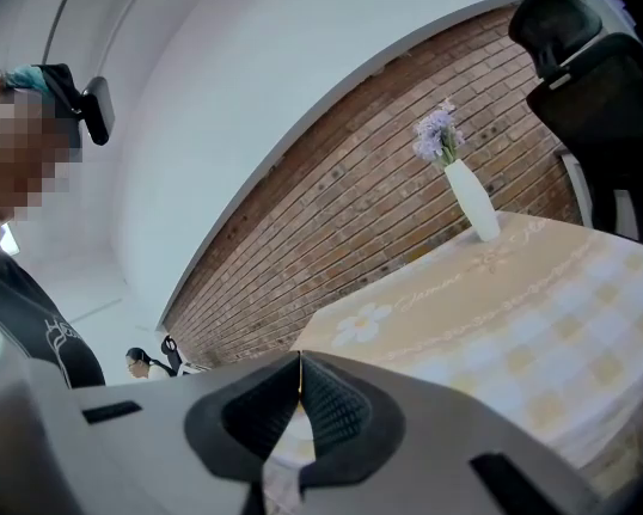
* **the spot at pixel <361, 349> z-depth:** 36.4 cm.
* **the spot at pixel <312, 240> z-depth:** 88.6 cm.
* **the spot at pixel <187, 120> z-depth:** 76.9 cm.
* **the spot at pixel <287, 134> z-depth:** 65.3 cm.
